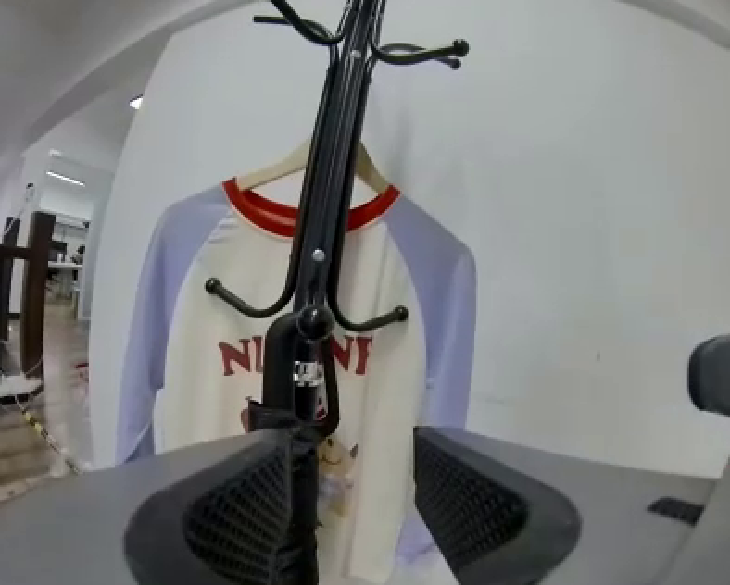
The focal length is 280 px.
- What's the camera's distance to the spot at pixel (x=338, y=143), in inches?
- 11.3 in
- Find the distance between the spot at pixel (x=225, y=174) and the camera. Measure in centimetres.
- 68.9 cm
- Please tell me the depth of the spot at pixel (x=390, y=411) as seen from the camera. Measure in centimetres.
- 37.7 cm
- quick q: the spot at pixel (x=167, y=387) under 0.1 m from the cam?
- no
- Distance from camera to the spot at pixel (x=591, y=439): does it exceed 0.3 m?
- yes
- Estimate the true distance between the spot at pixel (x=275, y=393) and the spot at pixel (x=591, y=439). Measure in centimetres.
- 63.3 cm
